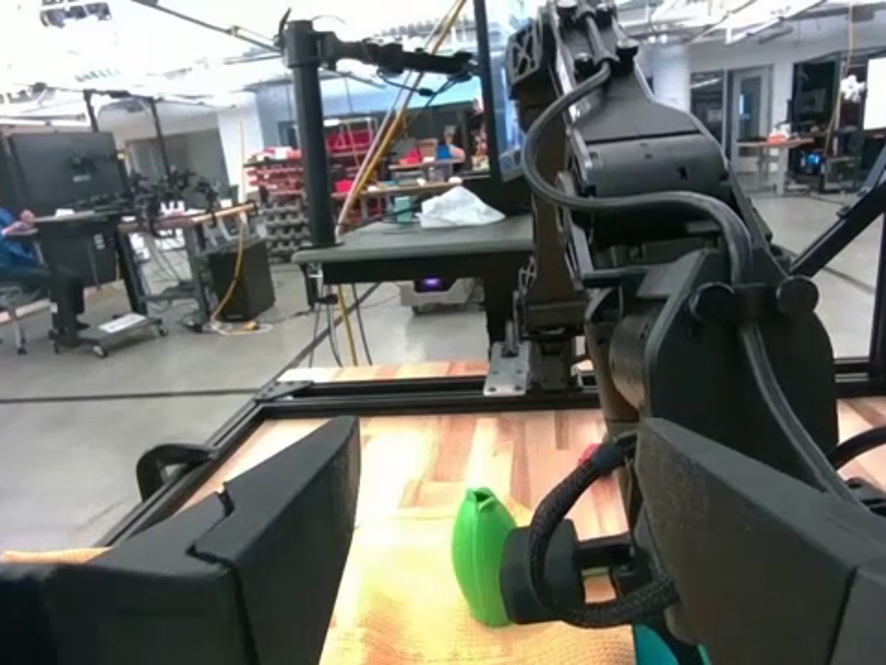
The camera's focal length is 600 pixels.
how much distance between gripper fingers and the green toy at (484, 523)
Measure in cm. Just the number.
29.1
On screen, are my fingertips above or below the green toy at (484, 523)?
above
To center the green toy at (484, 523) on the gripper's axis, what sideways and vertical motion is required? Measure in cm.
right: 1.3; down: 18.6
